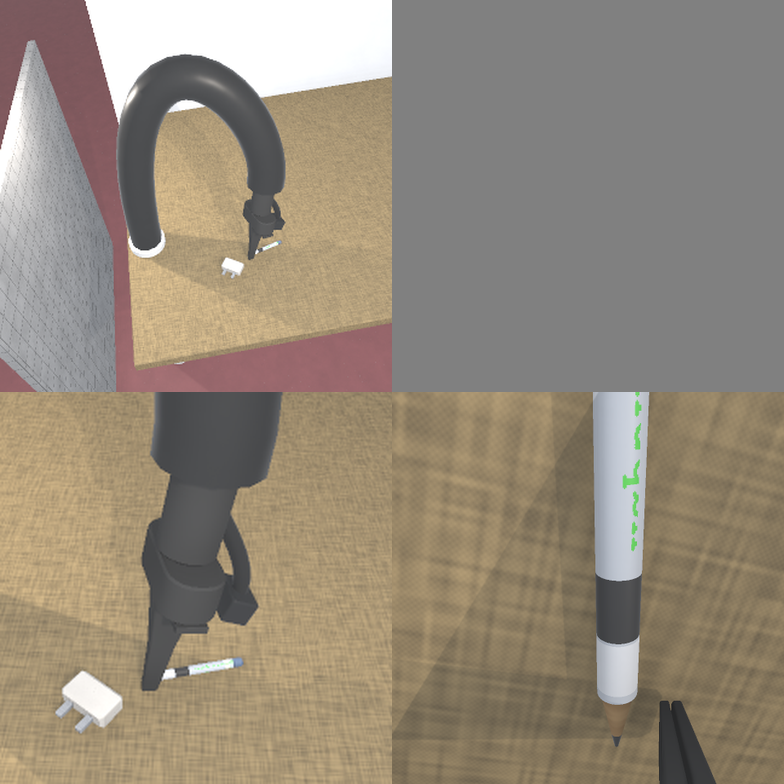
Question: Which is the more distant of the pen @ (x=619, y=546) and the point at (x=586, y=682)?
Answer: The point at (x=586, y=682)

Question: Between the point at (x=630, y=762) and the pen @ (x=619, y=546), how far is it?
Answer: 6.0 cm

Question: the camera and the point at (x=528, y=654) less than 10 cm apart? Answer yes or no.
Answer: Yes

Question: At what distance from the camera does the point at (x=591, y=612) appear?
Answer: 8.1 cm

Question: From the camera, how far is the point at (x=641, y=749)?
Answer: 9.8 cm

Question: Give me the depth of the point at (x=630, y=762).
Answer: 9.9 cm

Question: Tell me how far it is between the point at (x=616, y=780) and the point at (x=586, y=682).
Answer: 3.2 cm

